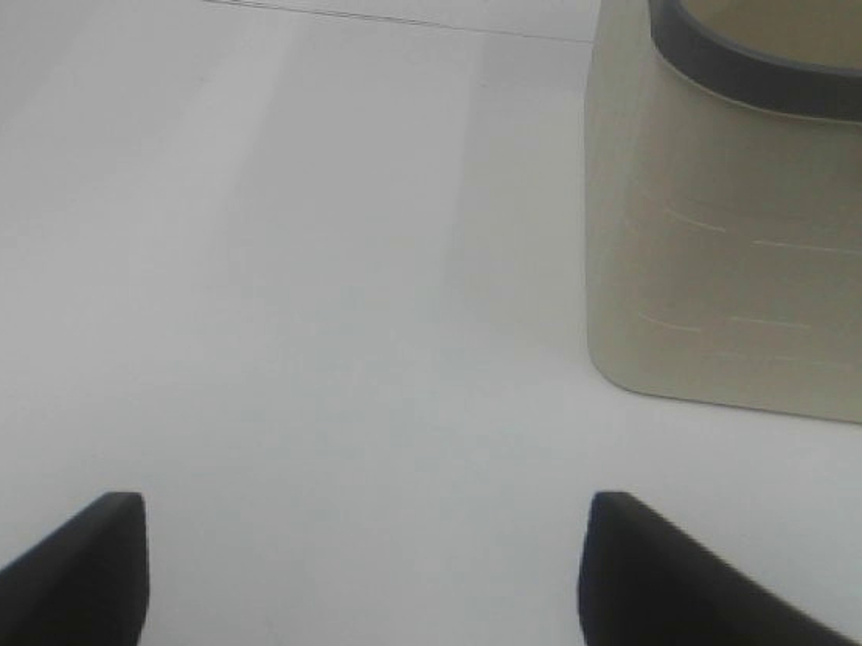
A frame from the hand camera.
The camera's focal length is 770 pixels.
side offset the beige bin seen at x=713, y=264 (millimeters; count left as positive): -156
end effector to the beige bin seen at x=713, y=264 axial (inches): 9
